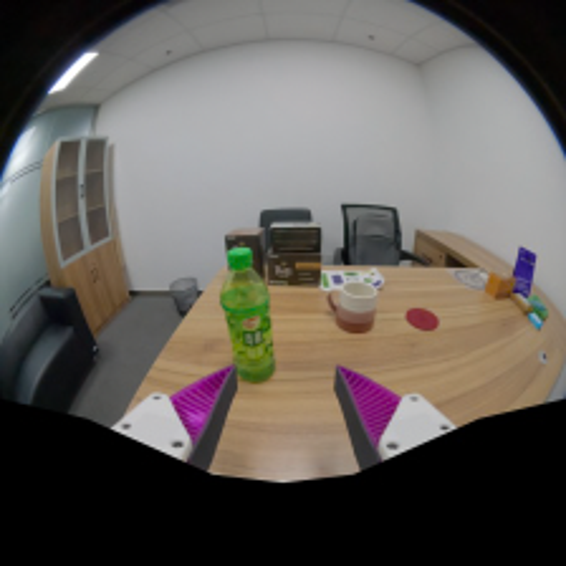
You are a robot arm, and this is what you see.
Input: For a person facing the camera, which one is on their left, the green plastic bottle @ (246,319) or the mug?
Output: the mug
Input: With the camera looking straight north, which compass direction, east or west, leads from the mug toward the green plastic bottle @ (246,319)?
Output: west
